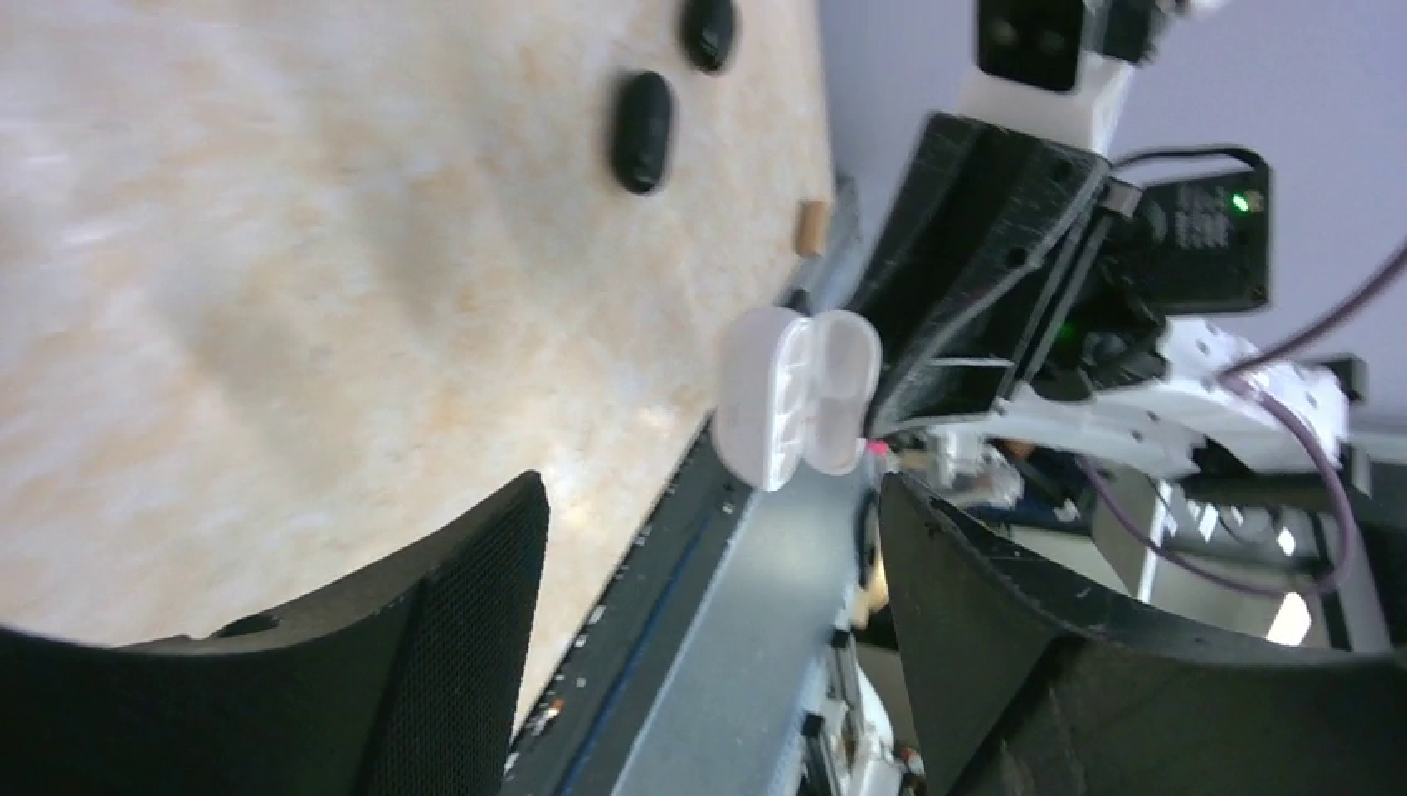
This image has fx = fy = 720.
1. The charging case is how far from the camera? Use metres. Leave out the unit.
0.222
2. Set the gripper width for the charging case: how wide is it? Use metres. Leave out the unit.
0.048
